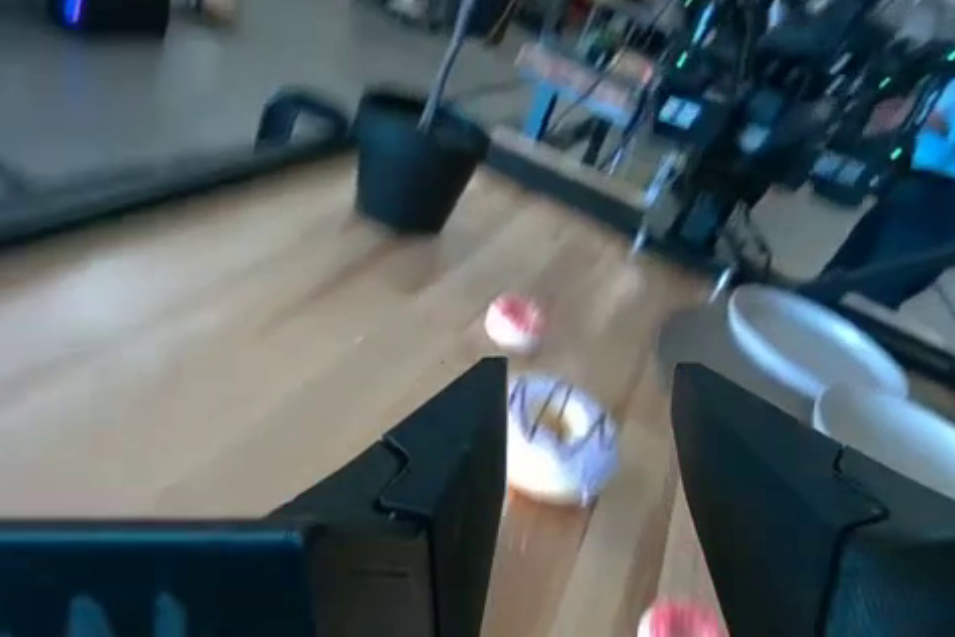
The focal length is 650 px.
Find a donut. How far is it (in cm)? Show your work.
Pixel: (511, 324)
Edges: (485, 317), (542, 329)
Size in pixels = √((542 - 485)² + (329 - 317)²) = 58 px
Physical size ≈ 4.6 cm
Distance from the camera = focal length · physical size / size in pixels = 650 · 4.6 / 58 = 51.6 cm
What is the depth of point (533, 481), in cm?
36.6
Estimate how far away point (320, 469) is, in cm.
33.9
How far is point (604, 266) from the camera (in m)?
0.702
